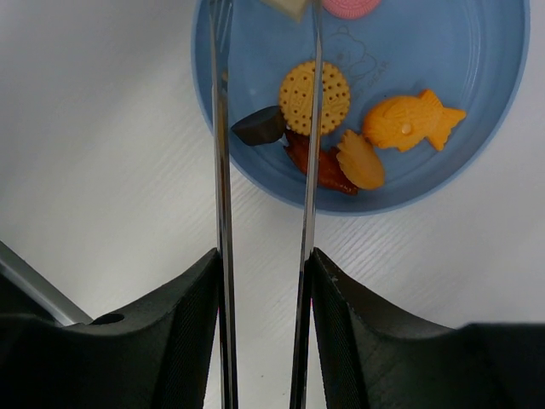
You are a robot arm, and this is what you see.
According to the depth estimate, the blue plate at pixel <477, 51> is twenty-one centimetres from the camera.
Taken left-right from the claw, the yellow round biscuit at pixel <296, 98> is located two centimetres right.
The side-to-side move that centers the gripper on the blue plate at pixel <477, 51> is thirteen centimetres right.
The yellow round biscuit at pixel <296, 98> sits twenty-two centimetres from the camera.
